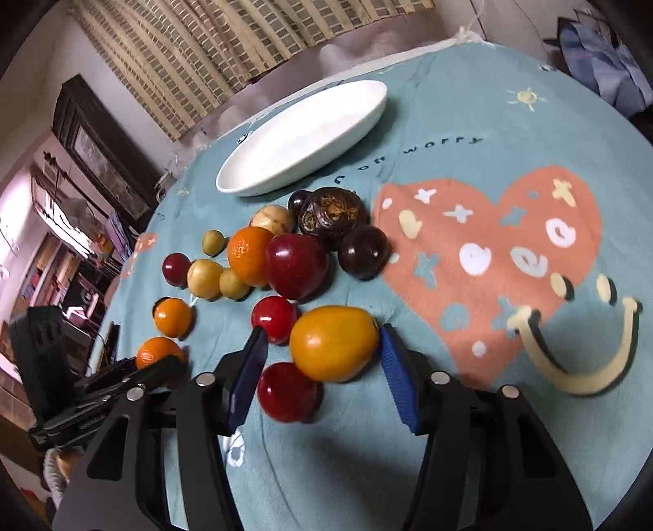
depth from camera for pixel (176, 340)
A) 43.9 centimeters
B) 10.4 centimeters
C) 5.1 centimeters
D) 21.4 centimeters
D
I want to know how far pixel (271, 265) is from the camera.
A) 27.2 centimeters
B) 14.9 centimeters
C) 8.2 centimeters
B
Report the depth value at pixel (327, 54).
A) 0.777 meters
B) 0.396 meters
A
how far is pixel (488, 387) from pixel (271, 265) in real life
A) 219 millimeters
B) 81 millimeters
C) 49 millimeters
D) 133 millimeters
D
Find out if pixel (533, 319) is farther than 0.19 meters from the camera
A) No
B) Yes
A
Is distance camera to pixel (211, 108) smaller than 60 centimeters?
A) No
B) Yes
A
